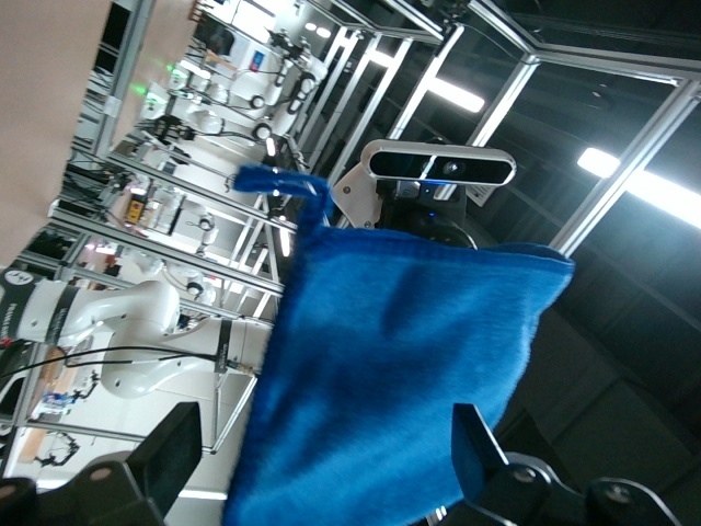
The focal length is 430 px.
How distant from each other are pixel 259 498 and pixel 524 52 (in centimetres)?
146.2

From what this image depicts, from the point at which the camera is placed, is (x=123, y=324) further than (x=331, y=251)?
Yes

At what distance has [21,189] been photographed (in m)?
0.966

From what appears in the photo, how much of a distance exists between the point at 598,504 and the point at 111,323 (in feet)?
2.817

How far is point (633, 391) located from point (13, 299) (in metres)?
2.332

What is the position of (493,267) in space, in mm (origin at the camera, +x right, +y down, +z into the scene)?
(53, 0, 162)

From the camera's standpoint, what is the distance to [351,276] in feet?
0.478

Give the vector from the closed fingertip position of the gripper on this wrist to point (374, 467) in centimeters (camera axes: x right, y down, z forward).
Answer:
(1.8, 1.8, 0.6)

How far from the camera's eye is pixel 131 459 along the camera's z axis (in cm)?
11.5

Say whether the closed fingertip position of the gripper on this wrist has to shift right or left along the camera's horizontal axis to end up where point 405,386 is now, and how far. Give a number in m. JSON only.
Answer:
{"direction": "right", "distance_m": 0.030}

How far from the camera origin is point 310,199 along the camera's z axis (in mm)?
135

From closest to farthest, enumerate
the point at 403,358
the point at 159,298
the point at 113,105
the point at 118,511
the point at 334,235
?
the point at 118,511 < the point at 334,235 < the point at 403,358 < the point at 159,298 < the point at 113,105

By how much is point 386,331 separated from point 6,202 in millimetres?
1080

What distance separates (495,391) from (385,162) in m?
0.223

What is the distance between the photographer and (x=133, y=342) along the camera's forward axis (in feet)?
2.473

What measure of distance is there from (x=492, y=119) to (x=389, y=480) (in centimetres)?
138.6

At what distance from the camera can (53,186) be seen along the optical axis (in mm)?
1213

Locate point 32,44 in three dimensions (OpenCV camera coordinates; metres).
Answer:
(-0.575, -0.400, 0.755)

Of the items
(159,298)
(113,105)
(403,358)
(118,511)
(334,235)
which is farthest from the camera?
(113,105)

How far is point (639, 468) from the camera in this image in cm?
186.4

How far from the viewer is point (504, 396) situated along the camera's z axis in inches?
7.15

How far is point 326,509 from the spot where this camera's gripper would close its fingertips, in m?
0.034

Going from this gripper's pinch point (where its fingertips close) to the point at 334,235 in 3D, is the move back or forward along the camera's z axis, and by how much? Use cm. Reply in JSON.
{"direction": "back", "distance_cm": 2.6}

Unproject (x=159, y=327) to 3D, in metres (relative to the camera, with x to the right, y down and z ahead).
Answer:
(-0.370, 0.113, 0.804)

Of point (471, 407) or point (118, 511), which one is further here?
point (471, 407)

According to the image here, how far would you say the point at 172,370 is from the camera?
0.767 m

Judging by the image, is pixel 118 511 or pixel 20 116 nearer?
pixel 118 511
